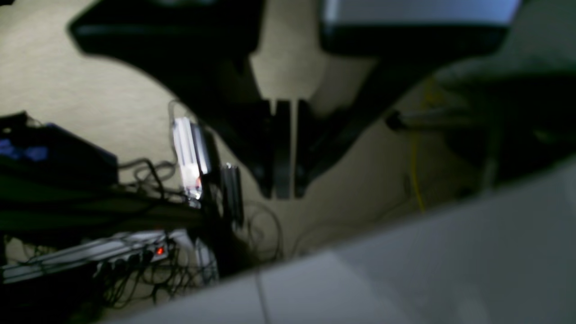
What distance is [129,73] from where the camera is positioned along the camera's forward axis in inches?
36.98

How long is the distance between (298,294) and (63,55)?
1.291 metres

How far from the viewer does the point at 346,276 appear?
15.6 centimetres

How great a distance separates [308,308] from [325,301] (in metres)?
0.011

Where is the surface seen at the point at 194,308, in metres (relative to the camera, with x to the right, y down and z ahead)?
(-0.057, 0.090, 0.147)

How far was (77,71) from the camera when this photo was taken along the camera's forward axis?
3.033 ft

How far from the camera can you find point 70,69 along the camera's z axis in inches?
36.44

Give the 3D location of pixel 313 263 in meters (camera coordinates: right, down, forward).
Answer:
(0.018, 0.069, 0.157)

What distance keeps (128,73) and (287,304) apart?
109.1 centimetres

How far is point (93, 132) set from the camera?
866 millimetres

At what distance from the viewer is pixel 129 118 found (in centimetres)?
89.0

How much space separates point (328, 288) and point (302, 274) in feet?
0.059

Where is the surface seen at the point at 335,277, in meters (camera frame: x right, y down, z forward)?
(0.031, 0.077, 0.155)

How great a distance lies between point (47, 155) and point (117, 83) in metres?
0.863

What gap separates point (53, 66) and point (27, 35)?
25.2 cm

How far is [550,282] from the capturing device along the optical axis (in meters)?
0.162

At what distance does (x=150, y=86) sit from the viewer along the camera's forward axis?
0.932 m

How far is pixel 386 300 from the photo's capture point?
0.154 m
